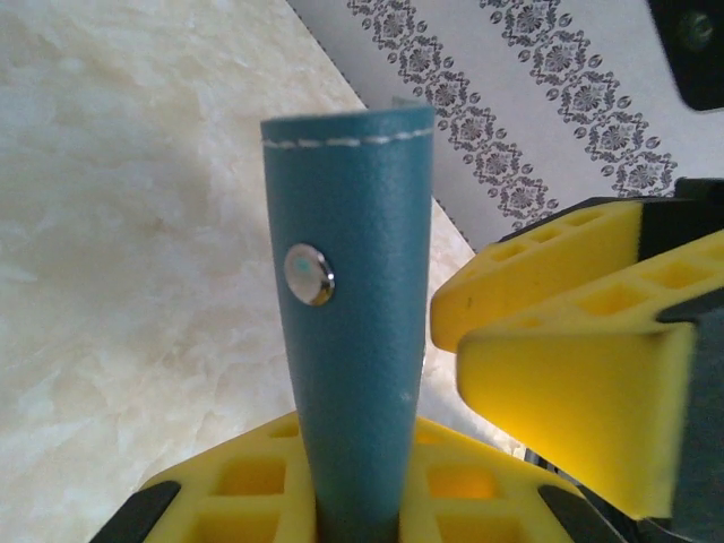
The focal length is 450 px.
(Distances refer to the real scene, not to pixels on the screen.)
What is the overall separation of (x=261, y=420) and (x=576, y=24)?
555 millimetres

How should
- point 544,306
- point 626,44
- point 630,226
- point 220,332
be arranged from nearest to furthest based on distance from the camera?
1. point 544,306
2. point 630,226
3. point 220,332
4. point 626,44

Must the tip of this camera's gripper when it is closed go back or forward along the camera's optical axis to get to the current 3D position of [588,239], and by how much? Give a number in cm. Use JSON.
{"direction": "forward", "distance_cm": 2.3}

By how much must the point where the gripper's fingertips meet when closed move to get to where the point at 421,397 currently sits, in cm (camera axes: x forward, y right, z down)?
(28.9, 5.7, 7.1)

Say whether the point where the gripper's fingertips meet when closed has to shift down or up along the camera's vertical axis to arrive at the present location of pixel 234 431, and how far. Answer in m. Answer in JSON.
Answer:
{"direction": "down", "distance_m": 0.056}

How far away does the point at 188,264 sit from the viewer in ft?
0.951

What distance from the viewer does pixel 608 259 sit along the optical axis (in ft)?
0.390

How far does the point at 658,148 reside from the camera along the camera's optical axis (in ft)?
1.732

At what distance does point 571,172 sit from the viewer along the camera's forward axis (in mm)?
581

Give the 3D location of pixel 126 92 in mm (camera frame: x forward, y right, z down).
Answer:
(323, -167, -134)

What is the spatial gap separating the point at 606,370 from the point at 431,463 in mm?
31

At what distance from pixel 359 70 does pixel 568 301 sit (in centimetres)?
64.9

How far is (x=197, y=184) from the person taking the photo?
1.072 feet

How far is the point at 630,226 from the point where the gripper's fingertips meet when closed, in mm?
90

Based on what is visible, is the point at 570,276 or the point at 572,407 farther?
the point at 570,276

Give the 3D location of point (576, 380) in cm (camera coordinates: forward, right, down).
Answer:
(7.3, 3.7, 1.7)

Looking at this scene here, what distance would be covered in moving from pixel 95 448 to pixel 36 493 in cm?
2.7

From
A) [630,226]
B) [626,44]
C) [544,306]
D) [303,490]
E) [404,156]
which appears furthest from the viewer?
[626,44]

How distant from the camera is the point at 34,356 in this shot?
208 millimetres

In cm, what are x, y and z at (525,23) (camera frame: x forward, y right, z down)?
(54.0, 20.9, -30.9)

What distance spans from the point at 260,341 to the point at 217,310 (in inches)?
1.38

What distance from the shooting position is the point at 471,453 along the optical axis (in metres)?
0.073

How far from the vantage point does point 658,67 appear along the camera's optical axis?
49.8cm

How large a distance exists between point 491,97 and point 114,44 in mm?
449

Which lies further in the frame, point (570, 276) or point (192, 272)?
point (192, 272)

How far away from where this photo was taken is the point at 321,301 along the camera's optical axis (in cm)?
4.5
